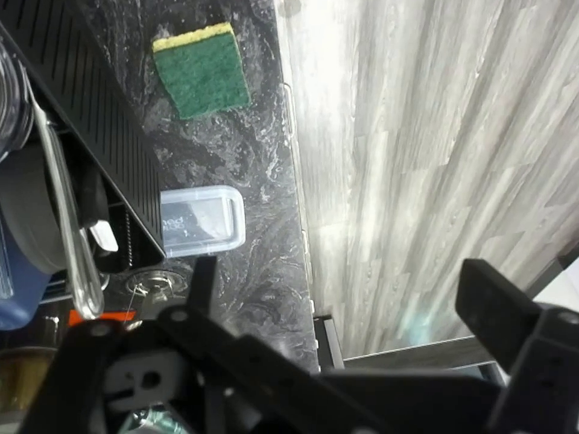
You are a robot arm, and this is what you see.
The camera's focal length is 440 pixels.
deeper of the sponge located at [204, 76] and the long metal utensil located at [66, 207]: the sponge
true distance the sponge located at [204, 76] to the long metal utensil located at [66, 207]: 0.7 ft
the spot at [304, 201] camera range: 7.3 ft
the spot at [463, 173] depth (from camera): 7.6 ft
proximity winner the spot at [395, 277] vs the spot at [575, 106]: the spot at [575, 106]
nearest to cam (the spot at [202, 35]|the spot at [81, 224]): the spot at [81, 224]
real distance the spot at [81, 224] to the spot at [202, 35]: 0.7 ft
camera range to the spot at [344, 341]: 15.3 ft
